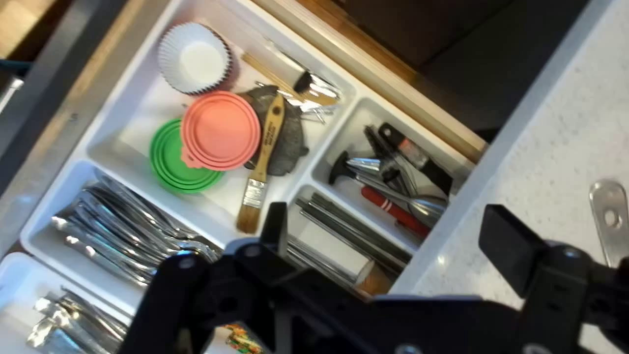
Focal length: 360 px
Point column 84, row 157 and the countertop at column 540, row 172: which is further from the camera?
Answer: point column 84, row 157
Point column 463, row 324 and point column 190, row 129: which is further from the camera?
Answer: point column 190, row 129
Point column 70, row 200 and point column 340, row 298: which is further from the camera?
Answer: point column 70, row 200
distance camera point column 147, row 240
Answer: 43 cm
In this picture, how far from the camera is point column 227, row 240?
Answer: 42 cm
